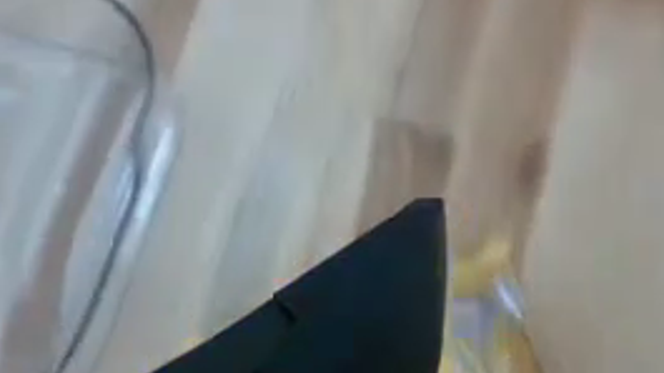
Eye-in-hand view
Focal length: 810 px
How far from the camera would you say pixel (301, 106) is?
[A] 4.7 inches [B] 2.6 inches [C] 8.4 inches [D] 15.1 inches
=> [D]
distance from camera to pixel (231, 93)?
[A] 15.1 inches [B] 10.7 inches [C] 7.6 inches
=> [A]
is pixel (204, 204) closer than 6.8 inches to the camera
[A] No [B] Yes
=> [A]
